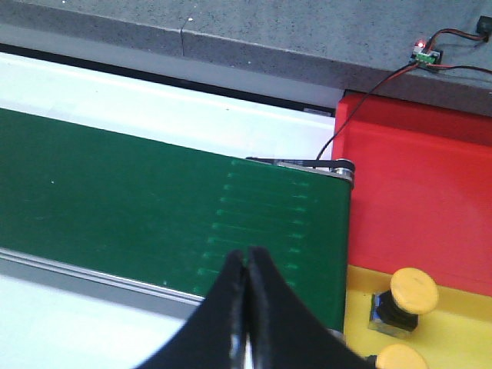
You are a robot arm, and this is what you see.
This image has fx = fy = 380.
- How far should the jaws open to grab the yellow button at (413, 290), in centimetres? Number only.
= 3.7
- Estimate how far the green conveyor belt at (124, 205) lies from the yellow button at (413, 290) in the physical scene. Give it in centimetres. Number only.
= 25.8
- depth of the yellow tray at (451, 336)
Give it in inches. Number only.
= 14.1
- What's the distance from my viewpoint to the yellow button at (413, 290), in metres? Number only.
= 0.307
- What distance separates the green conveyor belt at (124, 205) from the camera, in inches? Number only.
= 13.7
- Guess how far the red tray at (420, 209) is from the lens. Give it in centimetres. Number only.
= 44.5
